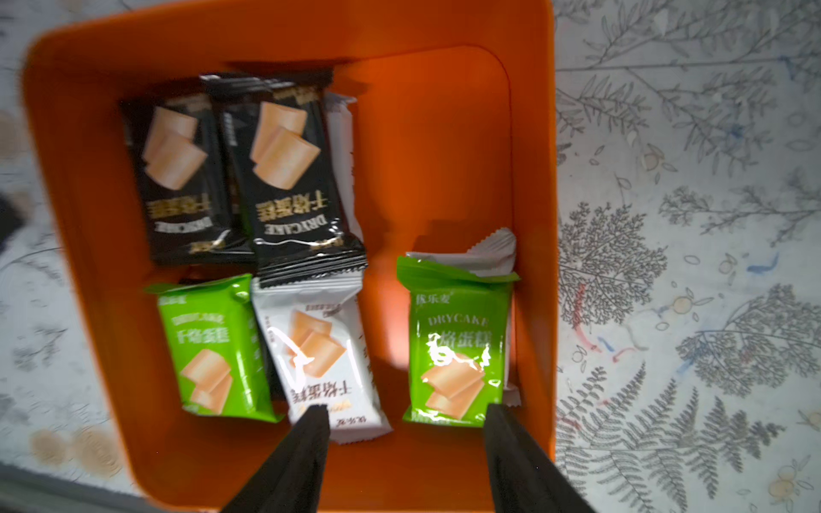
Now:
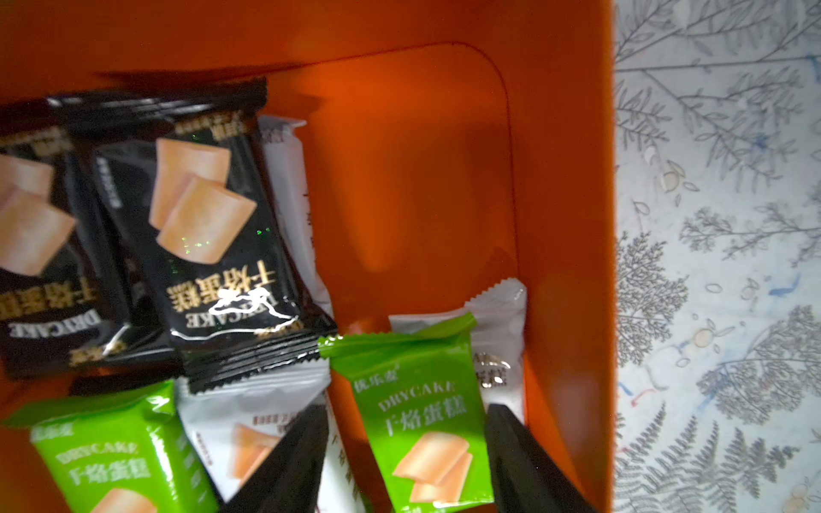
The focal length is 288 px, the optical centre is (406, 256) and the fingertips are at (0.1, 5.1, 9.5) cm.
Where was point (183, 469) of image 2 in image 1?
[250, 343]
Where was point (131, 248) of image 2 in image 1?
[236, 177]
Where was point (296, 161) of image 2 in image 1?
[347, 128]
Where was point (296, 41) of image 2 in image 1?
[352, 42]
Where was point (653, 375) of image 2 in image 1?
[634, 335]
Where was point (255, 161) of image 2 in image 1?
[321, 121]
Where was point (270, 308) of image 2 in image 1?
[321, 226]
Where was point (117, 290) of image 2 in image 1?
[223, 205]
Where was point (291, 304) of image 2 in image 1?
[336, 226]
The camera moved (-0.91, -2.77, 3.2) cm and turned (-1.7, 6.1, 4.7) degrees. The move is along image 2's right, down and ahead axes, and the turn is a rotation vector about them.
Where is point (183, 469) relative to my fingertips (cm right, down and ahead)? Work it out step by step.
In image 1: (250, 343)
Lens distortion: small
With the camera's turn undone = (250, 343) rotated by (1.7, -6.1, -4.7) degrees = (218, 354)
Parallax in y = 354 − 469 = -115 px
Pixels from centre = 354 − 256 = 98 px
Depth = (focal length × move down − pixels from centre × move ahead) ÷ parallax = (288 × (-2.77) − 98 × 3.2) ÷ (-115) = (-797.76 − 313.6) ÷ (-115) = -1111.36 ÷ (-115) = 9.7 cm
Right of the camera ≈ -7.5 cm
Down from the camera ≈ 6.7 cm
From the fingertips = (right, down, depth) − fingertips = (-7.5, 6.7, 9.7) − (0.1, 5.1, 9.5) = (-7.6, 1.6, 0.2) cm
Between the fingers? no
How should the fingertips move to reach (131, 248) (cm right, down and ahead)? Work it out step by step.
In image 1: (236, 177)
Lens distortion: small, but non-square pixels can throw off triangulation
Depth by eye ≈ 8.3 cm
Right of the camera = (x − centre x) × depth ÷ focal length = (131 − 406) × 8.3 ÷ 288 = -7.9 cm
Down from the camera = (y − centre y) × depth ÷ focal length = (248 − 256) × 8.3 ÷ 288 = -0.2 cm
From the fingertips = (right, down, depth) − fingertips = (-7.9, -0.2, 8.3) − (0.1, 5.1, 9.5) = (-8.0, -5.3, -1.2) cm
Between the fingers? no
